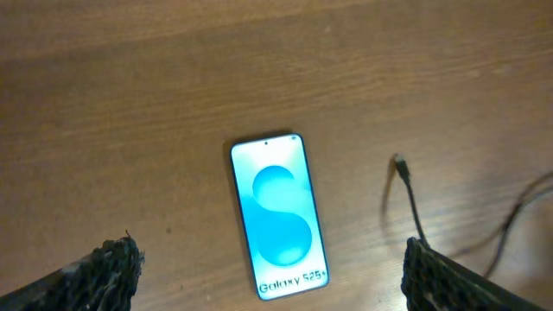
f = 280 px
So how far is the surface at (421, 275) from the surface at (122, 212) in inches? Tell me briefly. -> Estimated: 10.6 inches.
So how far is the surface at (96, 135) from the surface at (61, 252) in inches? Tell me briefly. -> Estimated: 4.5 inches.
So how far is the surface at (316, 214) from the surface at (274, 96) in inches? Tell me briefly. -> Estimated: 5.1 inches.
